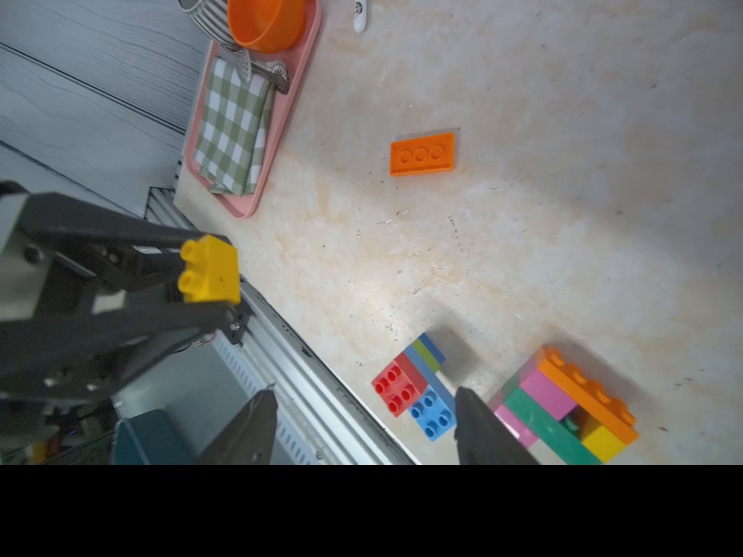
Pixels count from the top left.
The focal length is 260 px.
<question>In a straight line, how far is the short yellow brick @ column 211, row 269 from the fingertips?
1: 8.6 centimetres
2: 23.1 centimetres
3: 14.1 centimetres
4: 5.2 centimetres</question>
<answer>1: 8.6 centimetres</answer>
